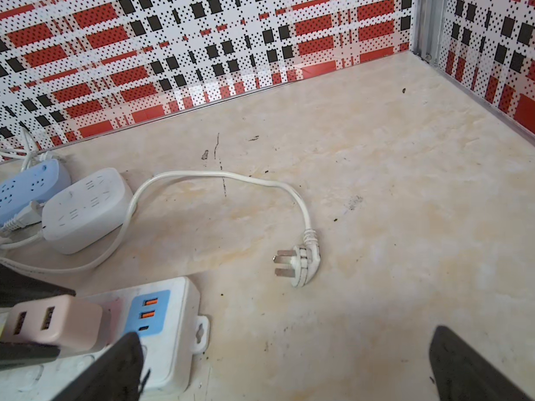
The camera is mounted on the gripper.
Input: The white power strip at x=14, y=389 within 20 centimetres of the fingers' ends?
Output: no
